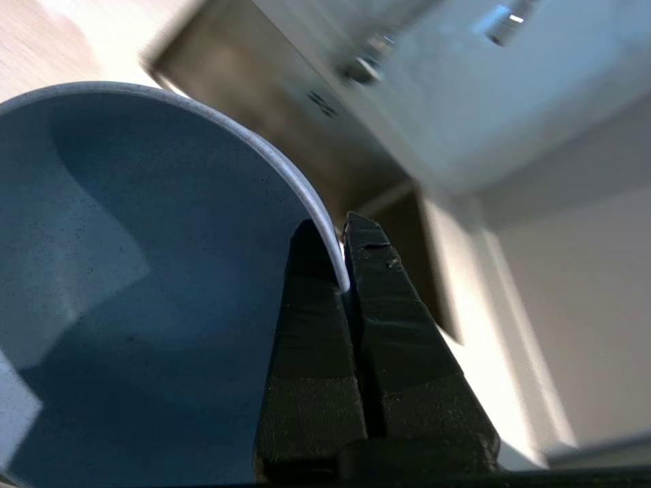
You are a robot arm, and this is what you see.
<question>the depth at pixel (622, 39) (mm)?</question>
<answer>914 millimeters, roughly.</answer>
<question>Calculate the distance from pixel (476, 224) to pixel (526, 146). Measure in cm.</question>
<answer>About 22.0 centimeters, straight-line.</answer>
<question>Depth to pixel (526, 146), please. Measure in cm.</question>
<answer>The depth is 104.7 centimeters.</answer>
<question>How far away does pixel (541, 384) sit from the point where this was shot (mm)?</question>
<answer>The depth is 677 millimeters.</answer>
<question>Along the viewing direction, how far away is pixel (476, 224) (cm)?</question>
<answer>Maybe 101.6 centimeters.</answer>
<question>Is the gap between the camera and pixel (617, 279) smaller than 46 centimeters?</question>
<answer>no</answer>
